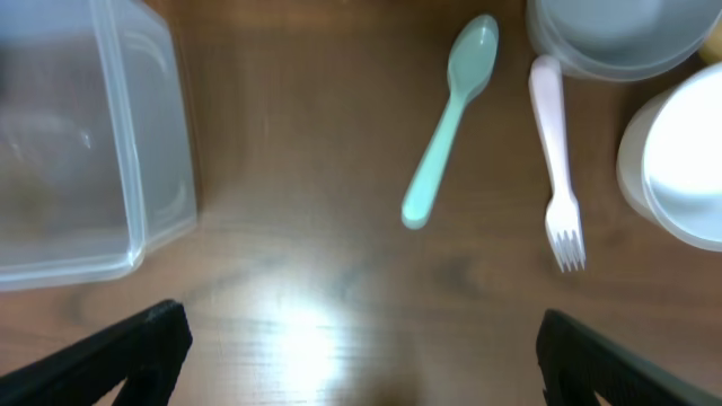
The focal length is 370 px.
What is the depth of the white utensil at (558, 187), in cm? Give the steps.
True size ≈ 16.8 cm
Opposite edges: (541, 57), (569, 268)
Apparent size = √((569 − 541)² + (268 − 57)²) = 213 px
Distance = focal length × true size / apparent size = 370 × 16.8 / 213 = 29.2 cm
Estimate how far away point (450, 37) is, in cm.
27.8
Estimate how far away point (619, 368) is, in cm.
6.6
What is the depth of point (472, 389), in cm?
31.2
